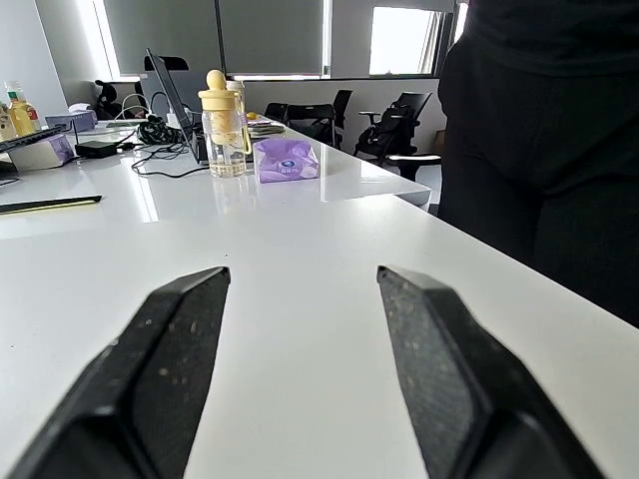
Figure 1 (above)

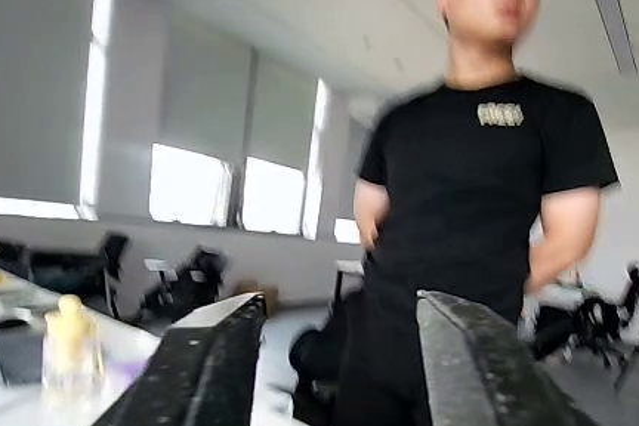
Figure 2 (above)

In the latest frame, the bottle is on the left.
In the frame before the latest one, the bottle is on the left.
